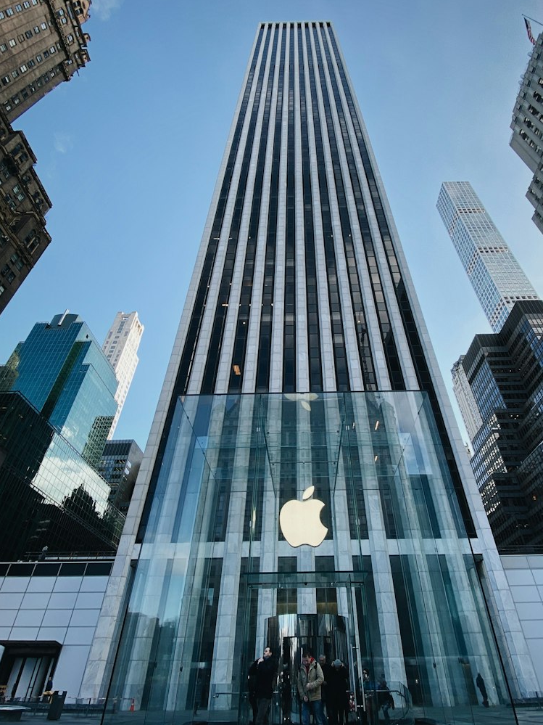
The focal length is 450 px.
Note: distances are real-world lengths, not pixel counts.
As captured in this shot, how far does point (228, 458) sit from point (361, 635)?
649cm

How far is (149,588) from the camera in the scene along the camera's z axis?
13.4 meters

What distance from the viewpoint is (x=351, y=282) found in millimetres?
44053

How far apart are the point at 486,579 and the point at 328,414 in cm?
2074

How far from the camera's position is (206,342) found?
3985cm

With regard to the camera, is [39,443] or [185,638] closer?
[185,638]

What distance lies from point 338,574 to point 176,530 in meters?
5.23

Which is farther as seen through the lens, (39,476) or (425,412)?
(39,476)

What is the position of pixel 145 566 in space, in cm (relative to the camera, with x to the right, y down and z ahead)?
(-374, 613, 1380)

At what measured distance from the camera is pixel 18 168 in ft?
271

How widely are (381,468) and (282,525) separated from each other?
3.77 metres

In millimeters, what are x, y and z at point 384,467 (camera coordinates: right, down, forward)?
(3831, 3529, 14828)

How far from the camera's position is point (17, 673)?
30254 mm

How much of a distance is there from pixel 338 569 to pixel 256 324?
29.8 meters

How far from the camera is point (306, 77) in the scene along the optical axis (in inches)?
3023

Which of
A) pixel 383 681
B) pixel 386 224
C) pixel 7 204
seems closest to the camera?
pixel 383 681

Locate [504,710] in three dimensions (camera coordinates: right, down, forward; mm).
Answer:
(5846, 8687, 10806)

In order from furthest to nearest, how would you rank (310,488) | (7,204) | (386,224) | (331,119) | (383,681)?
1. (7,204)
2. (331,119)
3. (386,224)
4. (310,488)
5. (383,681)

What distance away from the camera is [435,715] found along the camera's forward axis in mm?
12224

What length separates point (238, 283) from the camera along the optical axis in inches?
1760

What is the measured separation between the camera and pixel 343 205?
52.8 m

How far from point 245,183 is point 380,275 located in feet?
76.6
